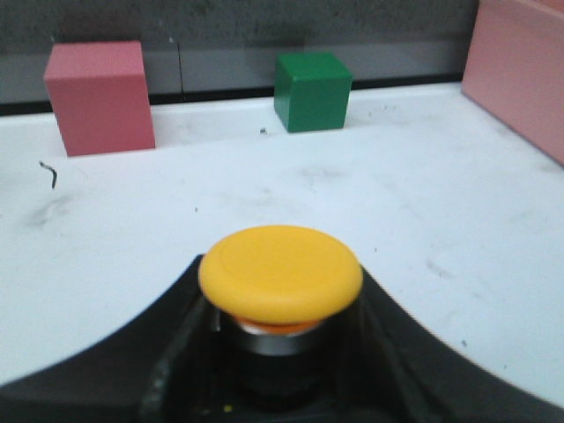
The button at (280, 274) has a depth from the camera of 3.9 inches.
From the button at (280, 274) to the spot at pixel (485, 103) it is 14.1 inches.
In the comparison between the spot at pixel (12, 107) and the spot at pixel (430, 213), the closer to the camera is the spot at pixel (430, 213).
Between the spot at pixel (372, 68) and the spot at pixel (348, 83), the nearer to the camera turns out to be the spot at pixel (348, 83).
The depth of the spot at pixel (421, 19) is 15.3 inches.
